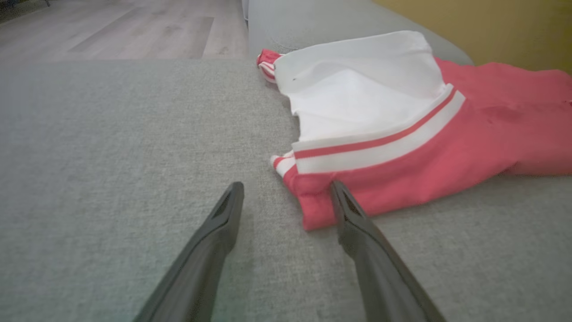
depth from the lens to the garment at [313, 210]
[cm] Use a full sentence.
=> The estimated depth of the garment at [313, 210] from the camera is 10.2 centimeters.
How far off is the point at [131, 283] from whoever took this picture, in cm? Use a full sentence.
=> The range from the camera to the point at [131, 283] is 8.1 centimeters.
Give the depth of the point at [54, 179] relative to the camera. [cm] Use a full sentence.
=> Relative to the camera, the point at [54, 179] sits at a depth of 10.9 centimeters.
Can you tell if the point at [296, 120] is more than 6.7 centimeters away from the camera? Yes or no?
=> Yes
